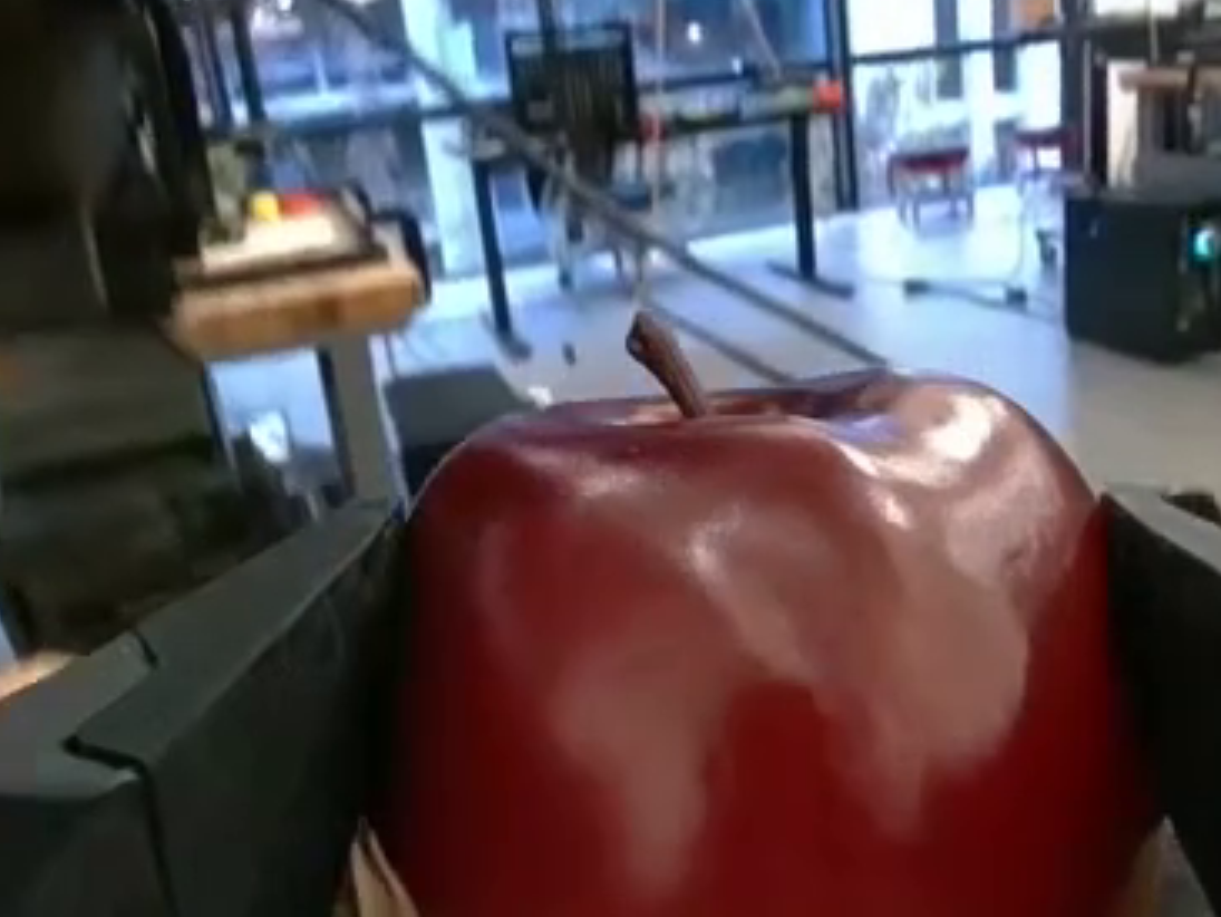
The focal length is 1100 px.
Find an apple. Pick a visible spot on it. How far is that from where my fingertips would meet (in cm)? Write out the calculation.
Where the fingertips would meet: pixel (777, 553), depth ≈ 10.9 cm
Apple: pixel (764, 761), depth ≈ 7.8 cm
Forward = object depth - fingertip depth = 7.8 - 10.9 = -3.1 cm
Right of the fingertips ≈ -0.4 cm
Down from the fingertips ≈ 1.0 cm
Distance = √(forward² + right² + down²) = √((-3.1)² + (-0.4)² + 1.0²) = 3.3 cm
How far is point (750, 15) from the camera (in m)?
4.520
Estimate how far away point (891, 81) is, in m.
4.663
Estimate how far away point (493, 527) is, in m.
0.089
